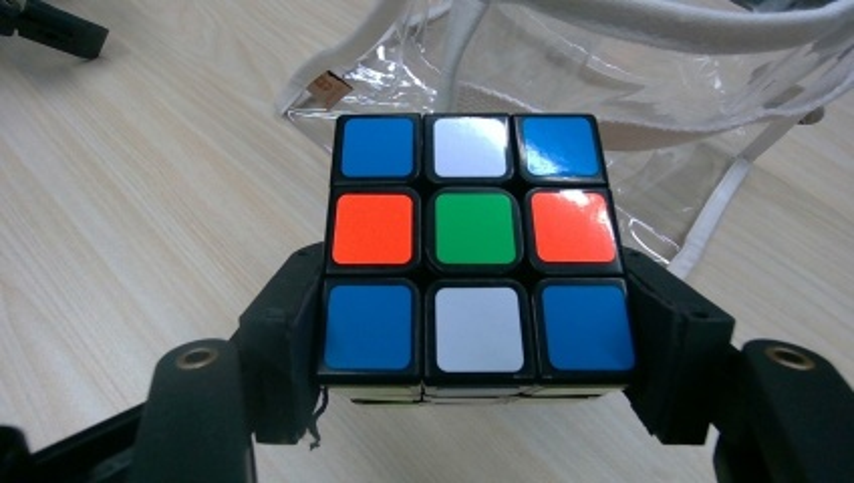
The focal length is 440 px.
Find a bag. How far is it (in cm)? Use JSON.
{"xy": [697, 75], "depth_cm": 33.1}
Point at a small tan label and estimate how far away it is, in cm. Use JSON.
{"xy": [327, 87], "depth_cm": 25.5}
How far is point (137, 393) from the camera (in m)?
0.194
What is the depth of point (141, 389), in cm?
19.5
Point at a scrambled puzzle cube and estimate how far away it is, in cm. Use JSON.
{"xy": [476, 312], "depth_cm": 6.7}
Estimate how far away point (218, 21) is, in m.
0.319
